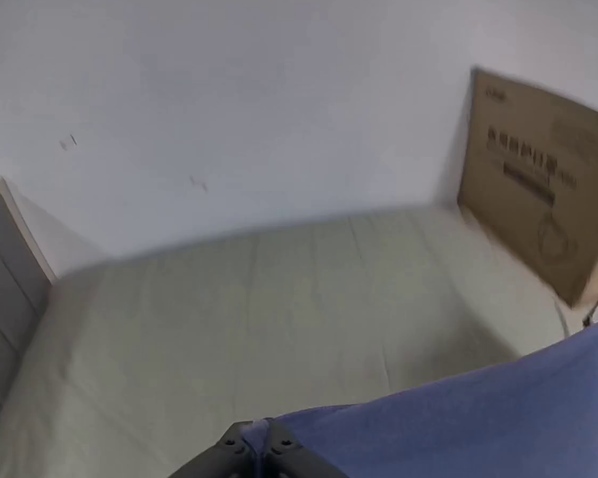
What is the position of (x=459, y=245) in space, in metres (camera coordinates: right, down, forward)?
(0.473, 0.002, 0.829)

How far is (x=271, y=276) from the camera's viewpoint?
73.3 cm

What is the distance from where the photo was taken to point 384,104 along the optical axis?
85.4 cm

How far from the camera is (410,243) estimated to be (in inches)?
32.96

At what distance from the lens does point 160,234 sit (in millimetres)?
878

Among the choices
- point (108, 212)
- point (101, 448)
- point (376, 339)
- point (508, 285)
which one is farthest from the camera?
point (108, 212)

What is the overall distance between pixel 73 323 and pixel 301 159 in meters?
0.78

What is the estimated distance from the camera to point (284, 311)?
629 millimetres

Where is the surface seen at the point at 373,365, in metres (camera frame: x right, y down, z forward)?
(0.140, 0.224, 0.507)

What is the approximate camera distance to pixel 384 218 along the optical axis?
0.96m

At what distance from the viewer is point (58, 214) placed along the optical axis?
73.5cm

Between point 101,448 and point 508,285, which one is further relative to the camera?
point 508,285

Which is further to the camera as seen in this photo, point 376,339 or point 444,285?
point 444,285

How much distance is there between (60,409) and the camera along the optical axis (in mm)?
406

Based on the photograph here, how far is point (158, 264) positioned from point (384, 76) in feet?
2.82

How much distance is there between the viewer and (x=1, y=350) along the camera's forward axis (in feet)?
1.50

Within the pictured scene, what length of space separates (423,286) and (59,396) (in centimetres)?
85.8

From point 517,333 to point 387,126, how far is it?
675 millimetres

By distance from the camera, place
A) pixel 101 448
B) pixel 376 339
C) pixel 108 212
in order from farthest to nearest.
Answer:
pixel 108 212 > pixel 376 339 > pixel 101 448

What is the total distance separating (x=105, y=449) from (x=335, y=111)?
96.7 centimetres

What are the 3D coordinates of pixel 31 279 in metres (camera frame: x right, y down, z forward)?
(-0.798, 0.084, 0.664)

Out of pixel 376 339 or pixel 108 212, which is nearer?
pixel 376 339

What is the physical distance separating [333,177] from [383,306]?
0.46 meters
